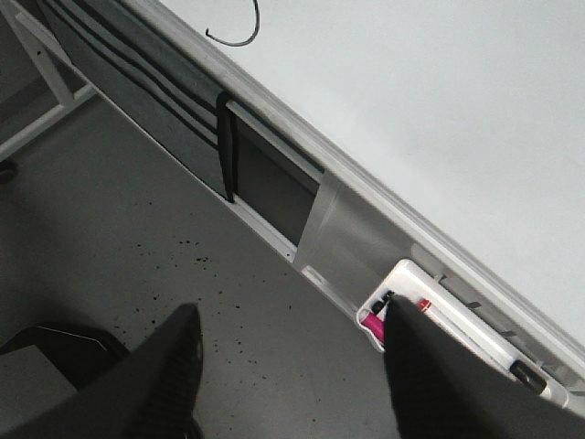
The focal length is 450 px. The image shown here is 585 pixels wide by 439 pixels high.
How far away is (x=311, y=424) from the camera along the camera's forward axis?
0.99 metres

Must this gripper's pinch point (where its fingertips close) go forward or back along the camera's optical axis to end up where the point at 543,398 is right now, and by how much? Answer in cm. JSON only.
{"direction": "back", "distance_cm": 4.6}

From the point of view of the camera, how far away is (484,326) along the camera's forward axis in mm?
437

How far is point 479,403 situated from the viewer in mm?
69

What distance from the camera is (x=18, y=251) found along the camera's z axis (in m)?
1.07

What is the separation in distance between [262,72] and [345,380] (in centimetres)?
86.0

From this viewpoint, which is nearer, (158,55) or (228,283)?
(158,55)

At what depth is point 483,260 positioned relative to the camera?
30.6cm

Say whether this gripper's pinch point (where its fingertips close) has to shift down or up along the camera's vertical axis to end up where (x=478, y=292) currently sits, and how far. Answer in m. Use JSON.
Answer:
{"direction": "down", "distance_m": 0.026}

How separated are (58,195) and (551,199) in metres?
1.14

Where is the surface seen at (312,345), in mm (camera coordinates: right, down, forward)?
(37, 318, 1053)

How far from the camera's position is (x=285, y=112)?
0.34 m

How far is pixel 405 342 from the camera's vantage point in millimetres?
98

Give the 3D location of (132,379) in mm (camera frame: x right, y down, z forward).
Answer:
(-28, 29, 77)

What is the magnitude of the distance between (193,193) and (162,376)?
1.11m

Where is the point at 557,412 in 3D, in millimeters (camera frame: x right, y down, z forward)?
(38, 30, 66)

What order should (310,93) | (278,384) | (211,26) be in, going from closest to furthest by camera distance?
(310,93) < (211,26) < (278,384)

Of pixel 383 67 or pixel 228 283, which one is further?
pixel 228 283

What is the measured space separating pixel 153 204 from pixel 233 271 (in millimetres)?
271

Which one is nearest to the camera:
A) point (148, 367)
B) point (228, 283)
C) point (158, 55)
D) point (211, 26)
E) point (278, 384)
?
point (148, 367)

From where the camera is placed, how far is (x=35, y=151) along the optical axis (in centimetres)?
116.3

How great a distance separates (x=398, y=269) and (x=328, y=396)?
67.2 cm

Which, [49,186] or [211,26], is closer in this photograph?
[211,26]

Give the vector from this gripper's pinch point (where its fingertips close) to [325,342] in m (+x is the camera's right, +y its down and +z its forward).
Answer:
(0.069, 0.281, 0.940)

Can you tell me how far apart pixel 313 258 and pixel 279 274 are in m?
0.46

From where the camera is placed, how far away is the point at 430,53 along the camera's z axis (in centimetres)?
27.1

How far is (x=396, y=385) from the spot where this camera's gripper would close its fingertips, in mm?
27
